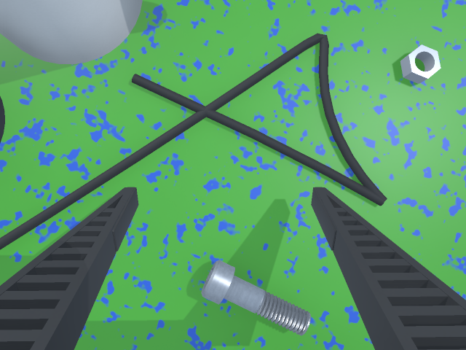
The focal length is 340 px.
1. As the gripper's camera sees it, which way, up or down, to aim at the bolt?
Down.
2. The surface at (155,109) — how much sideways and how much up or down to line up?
Left by 36 mm, up by 31 mm.
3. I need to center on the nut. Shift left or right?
Right.
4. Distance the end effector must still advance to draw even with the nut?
54 mm.
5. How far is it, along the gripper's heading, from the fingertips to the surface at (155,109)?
38 mm.
